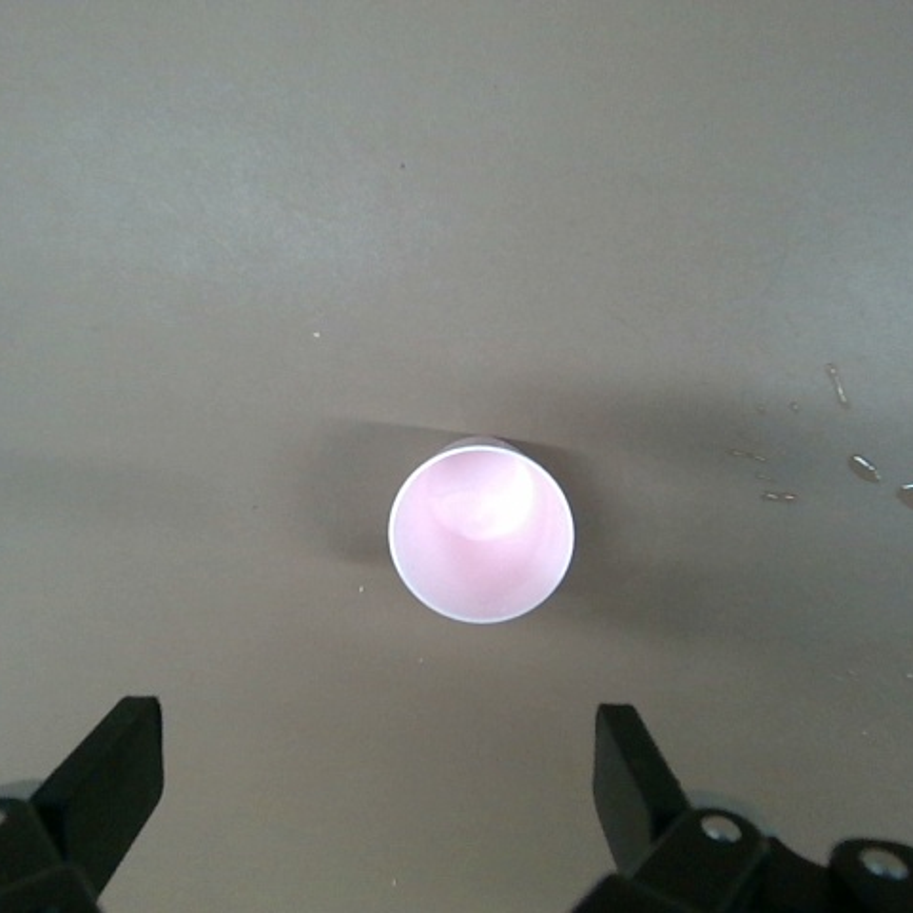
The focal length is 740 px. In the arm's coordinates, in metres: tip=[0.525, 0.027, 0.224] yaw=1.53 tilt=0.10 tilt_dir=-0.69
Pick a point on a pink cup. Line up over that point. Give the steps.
Pink cup: pixel (482, 518)
Spot straight below the gripper: (434, 508)
Offset right in the image ~ 0.025 m
Offset up in the image ~ -0.006 m
Image right, in the arm's axes = (cos(yaw), sin(yaw)) = (cos(1.53), sin(1.53)) = (0.041, 0.999)
Image up, in the arm's axes = (-sin(yaw), cos(yaw)) = (-0.999, 0.041)
Move = offset right * image right + offset up * image up = 0.025 * (0.041, 0.999) + (-0.006) * (-0.999, 0.041) = (0.007, 0.025) m
Target = tip + move = (0.525, 0.027) + (0.007, 0.025) = (0.532, 0.052) m
Length of the move = sqrt(0.007**2 + 0.025**2) = 0.026 m
Lined up before the move (within 0.02 m)? 0.026 >= 0.02, so no
